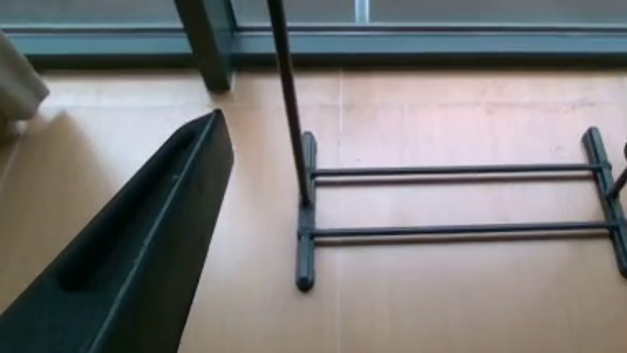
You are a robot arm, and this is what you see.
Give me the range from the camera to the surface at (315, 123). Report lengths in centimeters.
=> 144.1 centimeters
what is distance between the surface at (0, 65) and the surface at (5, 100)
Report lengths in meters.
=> 0.092 meters
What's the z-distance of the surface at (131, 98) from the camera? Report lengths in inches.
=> 60.6 inches
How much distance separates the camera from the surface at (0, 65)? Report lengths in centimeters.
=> 136.1 centimeters
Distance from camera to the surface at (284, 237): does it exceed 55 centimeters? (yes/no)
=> yes
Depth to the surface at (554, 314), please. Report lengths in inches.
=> 44.8 inches
